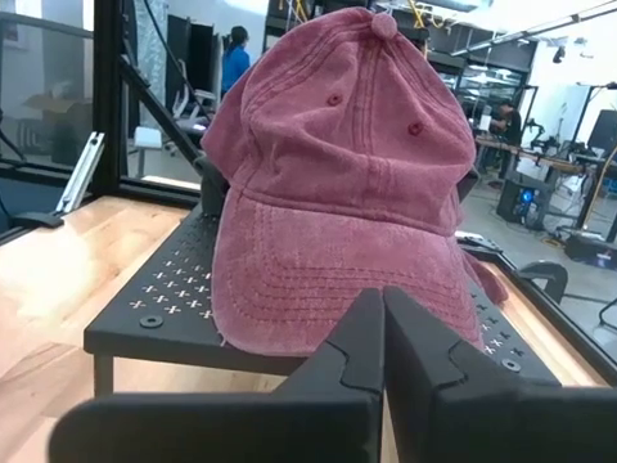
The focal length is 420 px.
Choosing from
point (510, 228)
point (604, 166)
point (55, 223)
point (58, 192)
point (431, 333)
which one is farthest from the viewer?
point (510, 228)

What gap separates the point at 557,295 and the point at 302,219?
2.141 ft

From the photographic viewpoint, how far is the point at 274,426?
0.116 ft

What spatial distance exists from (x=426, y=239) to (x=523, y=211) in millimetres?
5246

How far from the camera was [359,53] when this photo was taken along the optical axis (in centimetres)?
25.1

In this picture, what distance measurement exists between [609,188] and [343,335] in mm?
5030

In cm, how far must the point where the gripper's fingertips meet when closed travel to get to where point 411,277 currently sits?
8.3

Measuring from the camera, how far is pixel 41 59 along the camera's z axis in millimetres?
1698

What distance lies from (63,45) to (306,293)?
195.4cm

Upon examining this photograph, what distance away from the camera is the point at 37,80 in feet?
5.627

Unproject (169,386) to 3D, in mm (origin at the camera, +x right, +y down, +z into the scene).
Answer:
(-110, 124, 341)

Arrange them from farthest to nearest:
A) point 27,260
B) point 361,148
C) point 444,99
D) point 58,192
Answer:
1. point 58,192
2. point 27,260
3. point 444,99
4. point 361,148

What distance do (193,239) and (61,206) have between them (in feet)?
1.563

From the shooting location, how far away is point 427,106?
25.1 centimetres

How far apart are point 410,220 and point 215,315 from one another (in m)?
0.106

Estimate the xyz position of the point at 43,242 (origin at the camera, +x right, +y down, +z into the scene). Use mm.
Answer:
(-330, 14, 546)

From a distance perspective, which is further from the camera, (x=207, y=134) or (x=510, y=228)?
(x=510, y=228)

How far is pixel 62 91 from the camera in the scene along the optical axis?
1761 mm

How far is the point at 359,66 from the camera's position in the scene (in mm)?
249

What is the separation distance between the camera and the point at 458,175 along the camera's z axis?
23.1 centimetres

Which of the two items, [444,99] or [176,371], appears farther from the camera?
[176,371]

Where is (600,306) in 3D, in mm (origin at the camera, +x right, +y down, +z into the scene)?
(2217, 570, 2959)

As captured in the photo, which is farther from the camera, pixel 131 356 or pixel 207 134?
pixel 207 134

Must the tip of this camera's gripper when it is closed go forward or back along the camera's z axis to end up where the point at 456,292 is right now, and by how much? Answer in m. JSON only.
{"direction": "forward", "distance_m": 0.086}

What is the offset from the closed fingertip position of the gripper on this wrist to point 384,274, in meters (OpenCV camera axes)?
(0.015, 0.000, 0.076)

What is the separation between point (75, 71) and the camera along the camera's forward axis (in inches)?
69.00

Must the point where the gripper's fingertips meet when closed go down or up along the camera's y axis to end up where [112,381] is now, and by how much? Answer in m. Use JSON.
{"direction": "down", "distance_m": 0.046}
